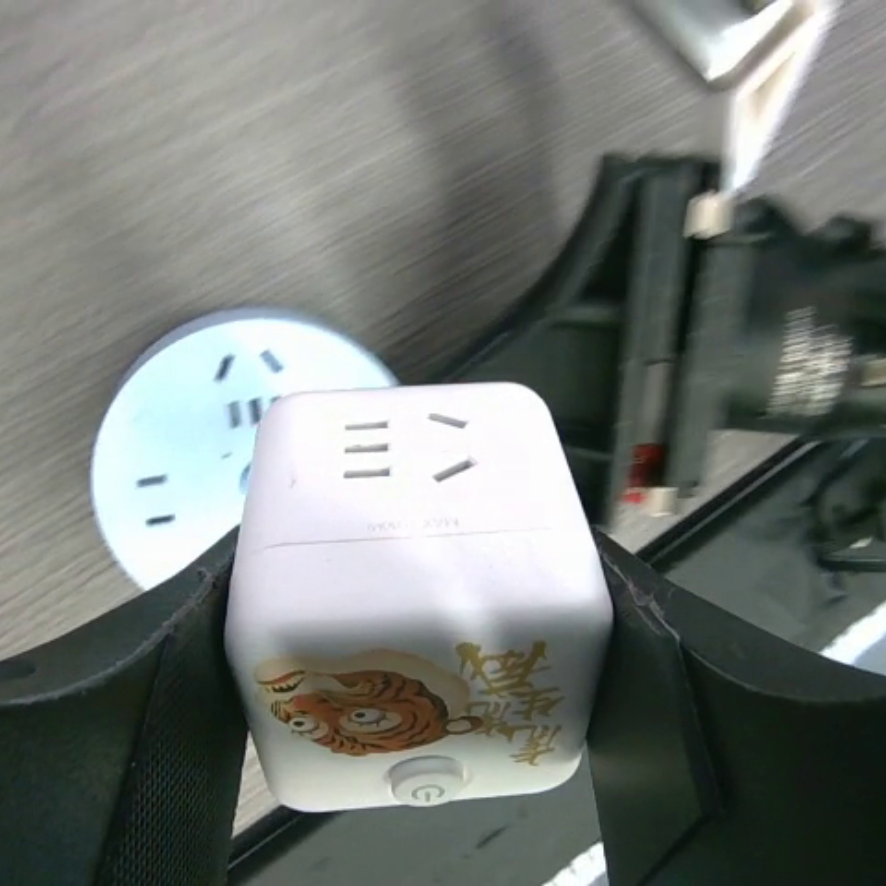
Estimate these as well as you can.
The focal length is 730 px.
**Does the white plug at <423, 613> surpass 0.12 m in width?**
No.

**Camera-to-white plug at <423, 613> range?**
0.096 m.

